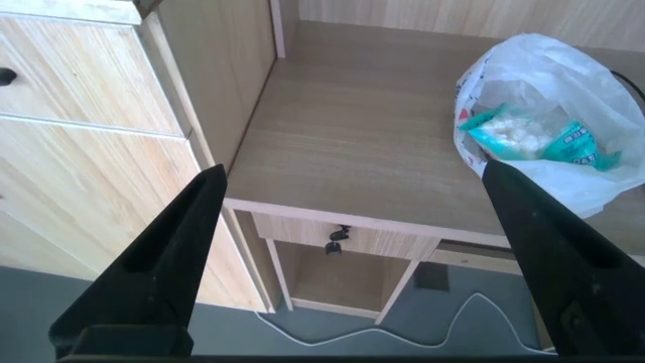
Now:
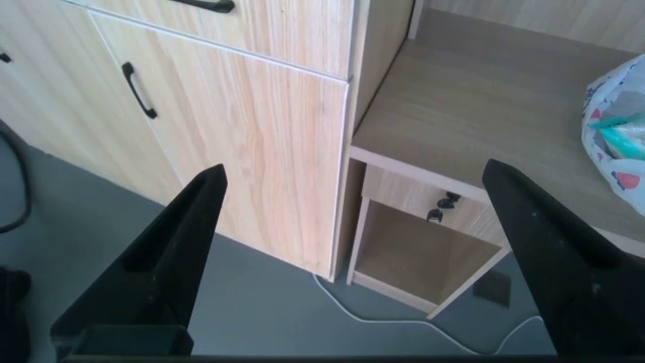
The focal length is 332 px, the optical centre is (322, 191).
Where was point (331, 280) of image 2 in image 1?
[271, 311]
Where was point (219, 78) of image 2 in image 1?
[46, 151]
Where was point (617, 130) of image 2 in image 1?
[483, 129]
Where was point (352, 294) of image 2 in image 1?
[296, 321]
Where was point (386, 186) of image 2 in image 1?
[278, 227]
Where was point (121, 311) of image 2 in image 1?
on the gripper
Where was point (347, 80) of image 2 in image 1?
[184, 136]
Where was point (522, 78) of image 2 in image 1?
[397, 82]
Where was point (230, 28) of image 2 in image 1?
[26, 99]
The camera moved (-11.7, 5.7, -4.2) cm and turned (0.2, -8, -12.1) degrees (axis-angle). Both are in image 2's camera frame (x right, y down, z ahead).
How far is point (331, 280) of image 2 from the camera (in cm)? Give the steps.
In image 1: (271, 311)
Lens distortion: small
With the camera's turn undone = (271, 311) rotated by (-0.2, 8, 12.1) degrees = (294, 302)
Shift in x = 294 - 331 = -37 px
Pixels from centre = 294 - 322 = -28 px
Depth = (focal length · move right - pixels from centre · move ahead) / shift = (332 · (-11.7) - (-28) · (-4.2)) / (-37) = (-3884.4 - 117.6) / (-37) = -4002 / (-37) = 108.2 cm
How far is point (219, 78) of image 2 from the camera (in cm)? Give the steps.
In image 1: (46, 151)
Lens distortion: small
With the camera's turn undone = (46, 151) rotated by (-0.2, 8, 12.1) degrees = (129, 109)
Shift in x = 129 - 219 = -90 px
Pixels from centre = 129 - 322 = -193 px
Depth = (focal length · move right - pixels from centre · move ahead) / shift = (332 · (-11.7) - (-193) · (-4.2)) / (-90) = (-3884.4 - 810.6) / (-90) = -4695 / (-90) = 52.2 cm
